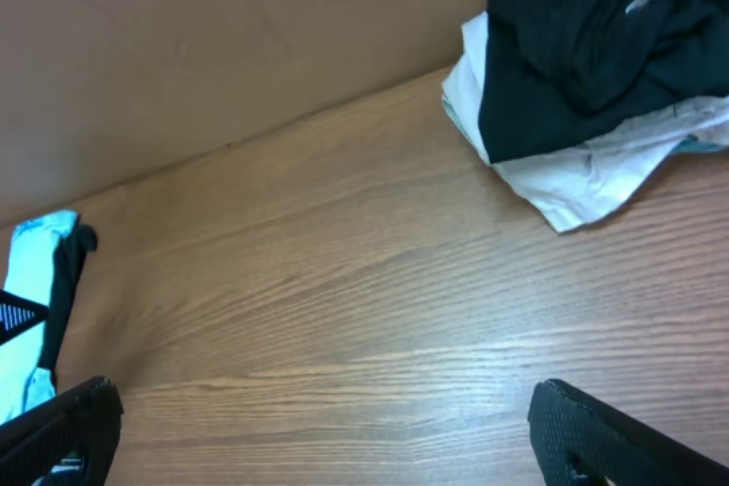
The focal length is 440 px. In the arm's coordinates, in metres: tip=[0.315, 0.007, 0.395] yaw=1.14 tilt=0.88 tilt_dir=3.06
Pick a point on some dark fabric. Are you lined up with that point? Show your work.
Dark fabric: pixel (596, 61)
Where the gripper would land, going straight down: (481, 414)
Offset right in the image ≈ 0.135 m
Offset up in the image ≈ 0.268 m
Image right, in the arm's axes = (cos(yaw), sin(yaw)) = (cos(1.14), sin(1.14)) = (0.418, 0.909)
Image up, in the arm's axes = (-sin(yaw), cos(yaw)) = (-0.909, 0.418)
Move = offset right × image right + offset up × image up = 0.135 × (0.418, 0.909) + 0.268 × (-0.909, 0.418) = (-0.187, 0.235) m
Target = tip + move = (0.315, 0.007) + (-0.187, 0.235) = (0.128, 0.242) m
Distance to move = √((-0.187)² + 0.235²) = 0.300 m
Lined up (within 0.02 m)? 0.300 ≥ 0.02, so no
